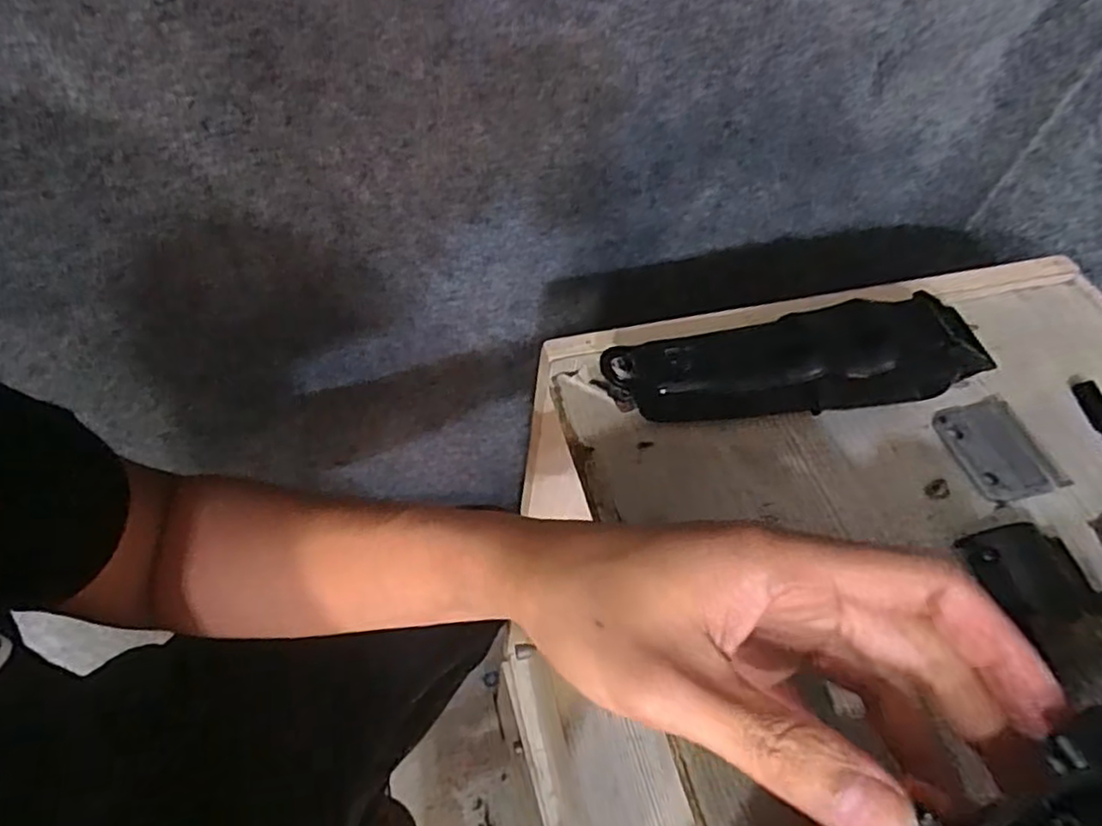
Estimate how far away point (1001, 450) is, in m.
0.300
